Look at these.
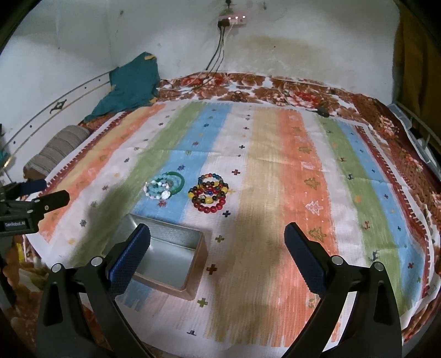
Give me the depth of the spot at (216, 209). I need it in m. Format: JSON {"estimate_m": 0.333}
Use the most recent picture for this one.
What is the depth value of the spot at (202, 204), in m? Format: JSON {"estimate_m": 0.347}
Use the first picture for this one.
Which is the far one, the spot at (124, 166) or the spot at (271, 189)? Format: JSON {"estimate": "spot at (124, 166)"}
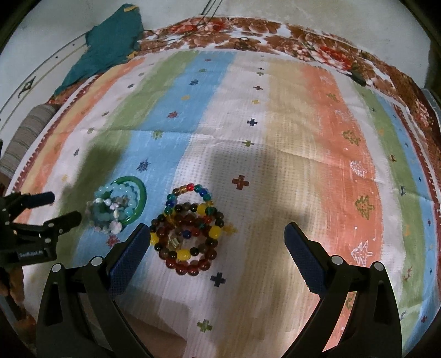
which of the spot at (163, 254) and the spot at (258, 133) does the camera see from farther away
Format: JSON {"estimate": "spot at (258, 133)"}
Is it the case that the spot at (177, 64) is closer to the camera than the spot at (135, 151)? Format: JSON {"estimate": false}
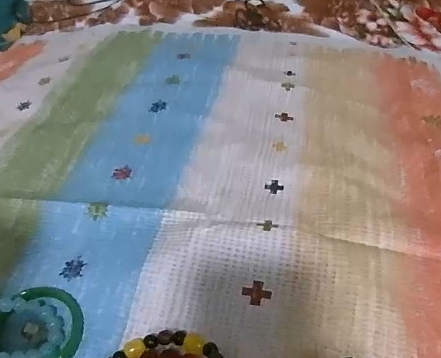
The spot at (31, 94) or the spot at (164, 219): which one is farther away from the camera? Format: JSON {"estimate": "spot at (31, 94)"}
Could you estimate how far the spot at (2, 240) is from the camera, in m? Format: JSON {"estimate_m": 0.316}
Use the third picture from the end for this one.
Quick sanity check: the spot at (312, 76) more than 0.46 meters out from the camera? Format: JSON {"estimate": true}
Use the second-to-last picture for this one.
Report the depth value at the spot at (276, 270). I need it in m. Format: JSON {"estimate_m": 0.155}
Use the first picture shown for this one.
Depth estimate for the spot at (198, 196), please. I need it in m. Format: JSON {"estimate_m": 0.360}
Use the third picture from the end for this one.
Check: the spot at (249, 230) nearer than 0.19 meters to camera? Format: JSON {"estimate": false}
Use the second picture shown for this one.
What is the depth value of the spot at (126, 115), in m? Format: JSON {"estimate_m": 0.296}
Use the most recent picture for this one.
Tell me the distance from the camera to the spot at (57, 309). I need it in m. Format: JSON {"estimate_m": 0.265}
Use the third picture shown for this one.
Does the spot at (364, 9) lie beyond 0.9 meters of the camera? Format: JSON {"estimate": false}
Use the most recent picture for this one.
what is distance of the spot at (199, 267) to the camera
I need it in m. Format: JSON {"estimate_m": 0.286}
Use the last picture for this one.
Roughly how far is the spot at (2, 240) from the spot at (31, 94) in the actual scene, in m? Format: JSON {"estimate_m": 0.269}
